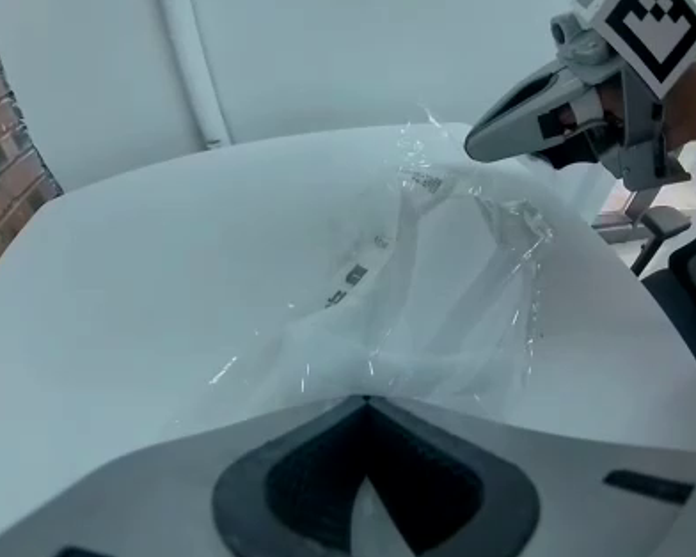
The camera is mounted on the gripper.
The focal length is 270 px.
Camera-wise, pixel <370, 282> or pixel <228, 158>, which is closer?
pixel <370, 282>
Of pixel <263, 359> and pixel <332, 268>, which lies nearer to the camera?
pixel <263, 359>
For this image, is pixel <421, 71> less than 36 inches away from the camera?
yes
What's the distance from my viewpoint to pixel <450, 29>? No need to be exact. Don't use digits.
thirteen inches
4 inches: is pixel <480, 135> farther than that from the camera?
yes
How much is the distance from pixel <228, 158> to pixel <263, 359>? No need to be exact. Don't use digits.
twelve inches
Between pixel <480, 135> and pixel <370, 282>, what's the distance? No need to be exact. Don't use digits.
six inches
